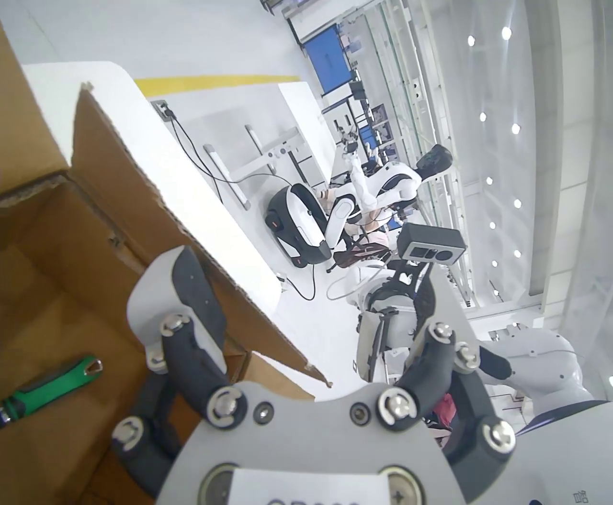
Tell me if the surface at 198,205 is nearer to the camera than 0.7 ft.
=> No
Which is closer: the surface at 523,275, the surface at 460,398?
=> The surface at 460,398
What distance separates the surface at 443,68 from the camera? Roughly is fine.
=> 16 ft
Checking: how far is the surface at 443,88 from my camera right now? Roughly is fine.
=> 17 ft
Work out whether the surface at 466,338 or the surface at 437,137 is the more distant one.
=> The surface at 437,137
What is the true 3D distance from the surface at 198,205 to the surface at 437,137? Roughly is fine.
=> 23 ft
